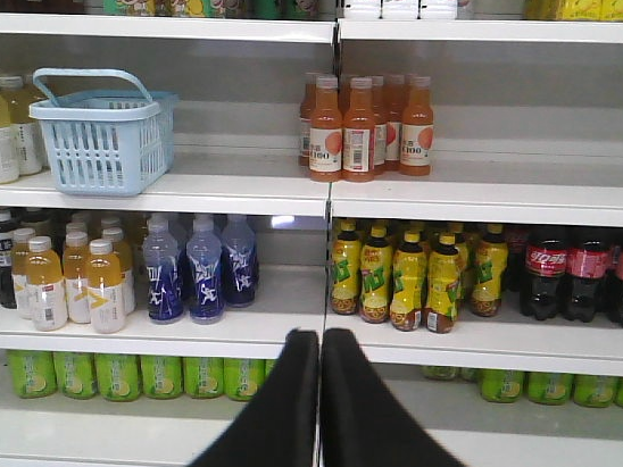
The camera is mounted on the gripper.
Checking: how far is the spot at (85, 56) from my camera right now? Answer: 128.3 cm
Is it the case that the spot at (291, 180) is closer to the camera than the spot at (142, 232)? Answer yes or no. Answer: yes
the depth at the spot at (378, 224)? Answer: 113.9 cm
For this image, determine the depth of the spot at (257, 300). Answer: 110.4 cm
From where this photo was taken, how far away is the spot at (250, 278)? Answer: 105.9 cm
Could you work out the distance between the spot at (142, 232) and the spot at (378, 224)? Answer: 51.1 cm
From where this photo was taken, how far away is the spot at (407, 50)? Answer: 124.4 cm
